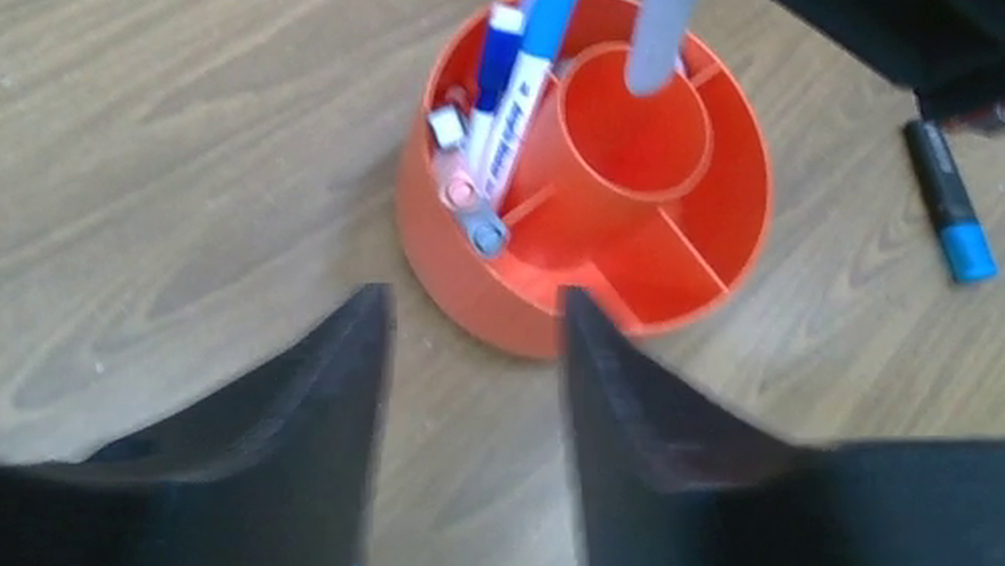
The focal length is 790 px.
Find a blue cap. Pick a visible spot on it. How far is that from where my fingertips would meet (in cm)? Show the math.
Where the fingertips would meet: at (473, 303), depth: about 14.9 cm
Blue cap: at (967, 249), depth: about 46.0 cm
Ahead = object depth - fingertip depth = 46.0 - 14.9 = 31.1 cm
Right of the fingertips: about 27.9 cm
Down from the fingertips: about 0.8 cm
Total distance = sqrt(ahead^2 + right^2 + down^2) = sqrt(31.1^2 + 27.9^2 + 0.8^2) = 41.8 cm
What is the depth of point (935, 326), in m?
0.45
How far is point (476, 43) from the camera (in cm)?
31.4
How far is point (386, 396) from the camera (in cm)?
34.5
